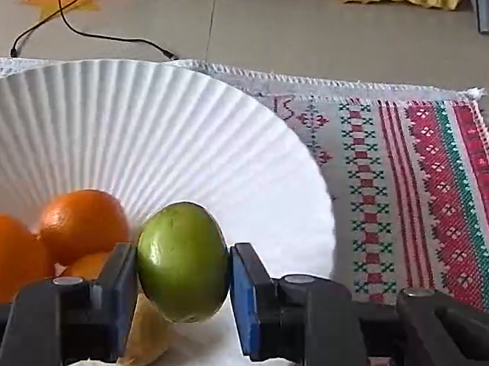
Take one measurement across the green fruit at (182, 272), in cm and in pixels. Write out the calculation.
Physical size: about 3.2 cm
Edges: (182, 202), (182, 323)
Apparent size = 323 - 202 = 121 px
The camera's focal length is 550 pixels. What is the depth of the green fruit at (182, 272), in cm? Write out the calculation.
Distance from the camera = focal length * physical size / apparent size = 550 * 3.2 / 121 = 14.5 cm
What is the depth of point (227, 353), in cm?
17.4
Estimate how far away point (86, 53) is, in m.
0.99
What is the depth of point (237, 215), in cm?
22.9
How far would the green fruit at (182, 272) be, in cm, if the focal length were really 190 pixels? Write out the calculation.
Distance from the camera = focal length * physical size / apparent size = 190 * 3.2 / 121 = 5.0 cm
